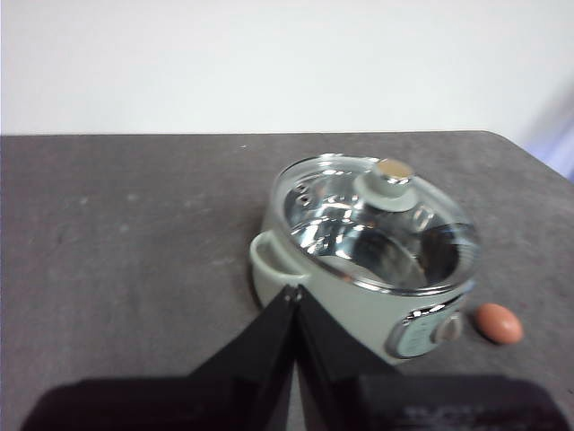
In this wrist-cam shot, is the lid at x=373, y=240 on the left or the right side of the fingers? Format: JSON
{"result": "right"}
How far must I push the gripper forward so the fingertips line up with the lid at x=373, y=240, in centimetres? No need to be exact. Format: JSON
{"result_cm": 38}
